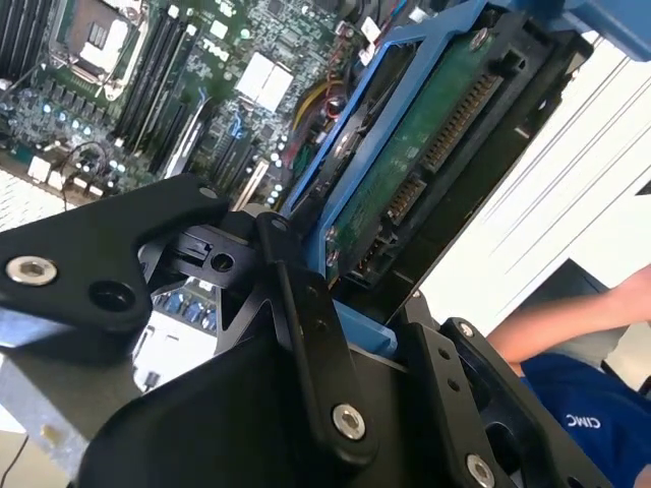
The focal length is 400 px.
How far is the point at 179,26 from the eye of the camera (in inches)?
15.31

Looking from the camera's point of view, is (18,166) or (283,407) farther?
(18,166)

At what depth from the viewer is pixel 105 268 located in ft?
0.236

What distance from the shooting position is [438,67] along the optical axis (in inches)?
4.53

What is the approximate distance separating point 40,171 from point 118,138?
9.1 centimetres

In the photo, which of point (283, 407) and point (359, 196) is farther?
point (359, 196)

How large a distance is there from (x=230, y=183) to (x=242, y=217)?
0.360 metres

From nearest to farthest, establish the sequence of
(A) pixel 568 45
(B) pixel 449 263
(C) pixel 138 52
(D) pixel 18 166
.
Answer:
(A) pixel 568 45, (C) pixel 138 52, (D) pixel 18 166, (B) pixel 449 263

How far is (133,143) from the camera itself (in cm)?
43.7

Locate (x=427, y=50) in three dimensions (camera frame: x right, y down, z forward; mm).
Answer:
(32, -58, 121)

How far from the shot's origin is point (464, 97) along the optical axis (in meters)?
0.100

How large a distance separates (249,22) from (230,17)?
0.062 ft

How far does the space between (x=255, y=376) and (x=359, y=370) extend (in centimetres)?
2.7

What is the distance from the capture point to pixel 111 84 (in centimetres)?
41.2

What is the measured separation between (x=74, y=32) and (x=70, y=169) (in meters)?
0.142

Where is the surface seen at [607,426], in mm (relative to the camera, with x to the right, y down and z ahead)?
(528, 344, 741)

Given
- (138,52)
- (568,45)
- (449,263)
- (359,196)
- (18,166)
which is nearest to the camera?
(568,45)

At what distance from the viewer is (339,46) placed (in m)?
0.393

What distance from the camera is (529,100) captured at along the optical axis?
3.83 inches

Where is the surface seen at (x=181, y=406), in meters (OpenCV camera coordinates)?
(-0.022, 0.026, 0.063)

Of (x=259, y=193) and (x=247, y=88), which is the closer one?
(x=247, y=88)

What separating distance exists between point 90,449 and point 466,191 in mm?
96

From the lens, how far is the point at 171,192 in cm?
10.1
